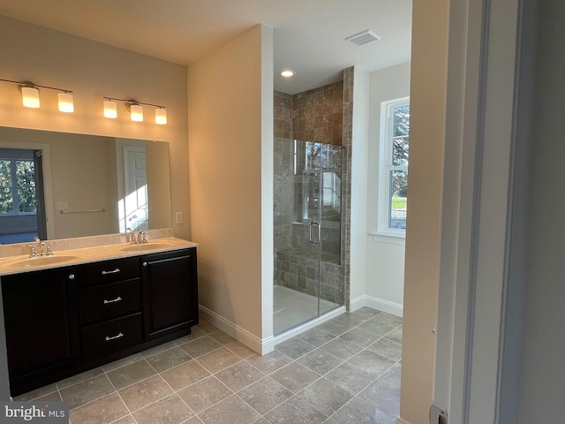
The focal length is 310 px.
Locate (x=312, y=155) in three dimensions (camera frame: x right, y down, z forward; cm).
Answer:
(38, -71, 379)

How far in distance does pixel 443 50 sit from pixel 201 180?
8.21 feet

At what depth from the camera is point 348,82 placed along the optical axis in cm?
340

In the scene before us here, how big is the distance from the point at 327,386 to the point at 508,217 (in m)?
2.17

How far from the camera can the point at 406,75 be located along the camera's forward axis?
3193 millimetres

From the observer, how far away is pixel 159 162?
3.25 metres

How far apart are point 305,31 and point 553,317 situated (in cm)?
268

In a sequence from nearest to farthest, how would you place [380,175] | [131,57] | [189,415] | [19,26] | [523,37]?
[523,37] → [189,415] → [19,26] → [131,57] → [380,175]

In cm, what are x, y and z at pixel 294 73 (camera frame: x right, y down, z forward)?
(14, -161, 356)

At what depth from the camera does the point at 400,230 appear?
11.3 ft

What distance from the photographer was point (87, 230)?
2.85 meters

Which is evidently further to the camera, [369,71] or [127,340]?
[369,71]

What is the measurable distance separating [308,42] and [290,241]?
2.29 meters

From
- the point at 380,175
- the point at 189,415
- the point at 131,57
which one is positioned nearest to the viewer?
the point at 189,415

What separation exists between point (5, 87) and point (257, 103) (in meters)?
1.95

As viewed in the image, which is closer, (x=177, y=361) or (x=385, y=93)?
(x=177, y=361)

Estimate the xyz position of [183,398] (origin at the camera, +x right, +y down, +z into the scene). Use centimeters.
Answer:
(-69, 130, 212)

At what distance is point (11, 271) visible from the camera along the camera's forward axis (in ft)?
6.67

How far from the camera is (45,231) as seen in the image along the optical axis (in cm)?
263

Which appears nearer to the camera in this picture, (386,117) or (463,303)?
(463,303)

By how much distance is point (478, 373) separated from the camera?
1.78ft

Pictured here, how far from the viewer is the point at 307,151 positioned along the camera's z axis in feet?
12.5

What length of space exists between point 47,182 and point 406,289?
9.75 feet
